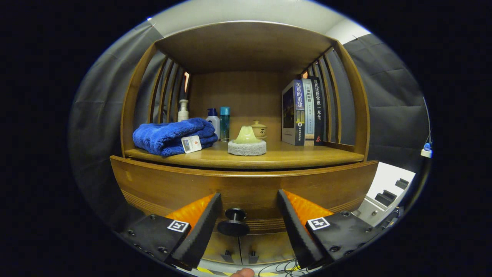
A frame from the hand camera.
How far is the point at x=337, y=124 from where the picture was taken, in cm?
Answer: ~29.4 cm
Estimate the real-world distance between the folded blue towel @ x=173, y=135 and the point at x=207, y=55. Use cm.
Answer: ~40.6 cm
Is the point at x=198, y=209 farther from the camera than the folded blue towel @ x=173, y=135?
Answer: Nope
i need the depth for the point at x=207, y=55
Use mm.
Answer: ~350 mm
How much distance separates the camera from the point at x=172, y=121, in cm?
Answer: ~41.5 cm
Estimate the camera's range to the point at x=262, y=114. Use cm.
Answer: ~55.2 cm
